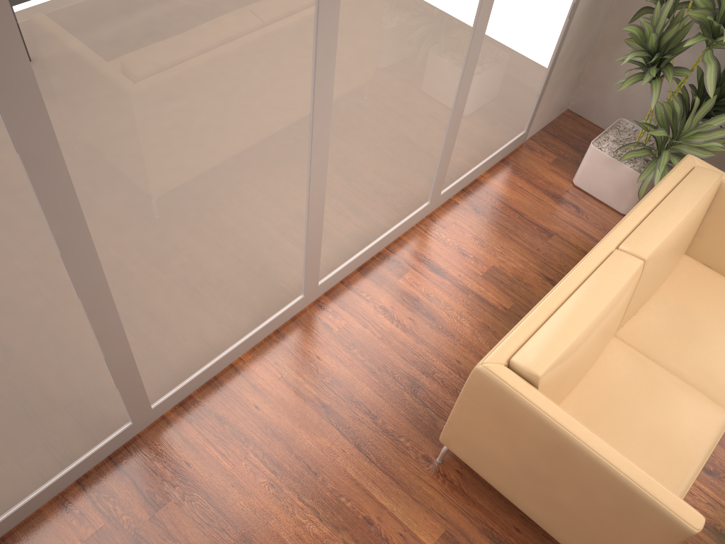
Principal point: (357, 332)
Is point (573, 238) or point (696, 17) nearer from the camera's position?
point (696, 17)

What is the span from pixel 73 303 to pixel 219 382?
42.2 inches

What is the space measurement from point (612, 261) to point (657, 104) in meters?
1.61

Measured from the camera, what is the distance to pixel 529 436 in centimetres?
222

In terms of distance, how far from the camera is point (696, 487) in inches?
114

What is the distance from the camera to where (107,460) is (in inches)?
106

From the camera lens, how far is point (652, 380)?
107 inches

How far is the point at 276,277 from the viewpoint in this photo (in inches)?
111

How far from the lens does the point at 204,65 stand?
177cm

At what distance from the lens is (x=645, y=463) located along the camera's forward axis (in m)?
2.46

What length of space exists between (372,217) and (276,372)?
93 centimetres

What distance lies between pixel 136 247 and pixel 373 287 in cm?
158

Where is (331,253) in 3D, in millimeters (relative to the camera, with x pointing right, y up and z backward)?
(-130, 394, -3097)

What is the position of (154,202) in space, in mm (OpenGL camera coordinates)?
(-637, 407, -1959)

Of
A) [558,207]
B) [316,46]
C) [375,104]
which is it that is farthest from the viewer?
[558,207]

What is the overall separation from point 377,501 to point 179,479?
85 cm

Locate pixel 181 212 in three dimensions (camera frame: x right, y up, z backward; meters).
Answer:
(-0.59, 0.40, -2.08)

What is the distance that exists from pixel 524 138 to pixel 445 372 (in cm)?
195

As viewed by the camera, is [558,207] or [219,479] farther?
[558,207]

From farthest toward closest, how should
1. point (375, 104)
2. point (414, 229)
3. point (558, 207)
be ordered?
point (558, 207) → point (414, 229) → point (375, 104)

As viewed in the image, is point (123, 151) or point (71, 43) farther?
point (123, 151)

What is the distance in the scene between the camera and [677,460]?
97.5 inches

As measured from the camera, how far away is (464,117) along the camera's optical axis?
3.28m
